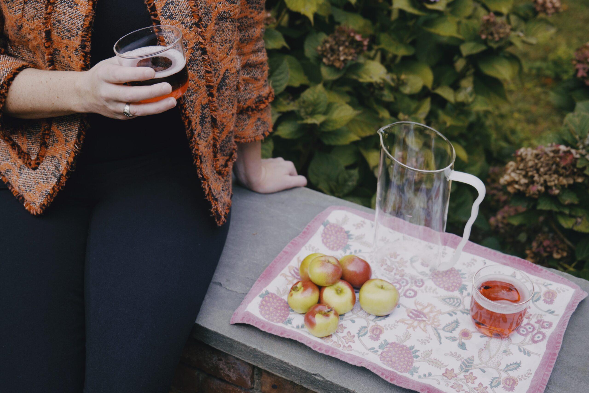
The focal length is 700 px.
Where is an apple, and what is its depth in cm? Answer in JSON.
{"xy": [378, 297], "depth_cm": 107.5}
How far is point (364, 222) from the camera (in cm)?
128.7
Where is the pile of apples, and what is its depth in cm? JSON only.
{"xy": [337, 292], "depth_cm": 108.5}
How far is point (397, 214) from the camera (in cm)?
110.5
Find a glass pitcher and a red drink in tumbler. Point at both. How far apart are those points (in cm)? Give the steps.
Glass pitcher: pixel (417, 194), depth ≈ 106.3 cm
Red drink in tumbler: pixel (499, 300), depth ≈ 103.9 cm
Difference across the image ≈ 19.7 cm
Depth difference = 106.3 - 103.9 = 2.4 cm
Straight-line distance = √(difference across the image² + depth difference²) = √(19.7² + 2.4²) = 19.8 cm
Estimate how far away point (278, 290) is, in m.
1.137
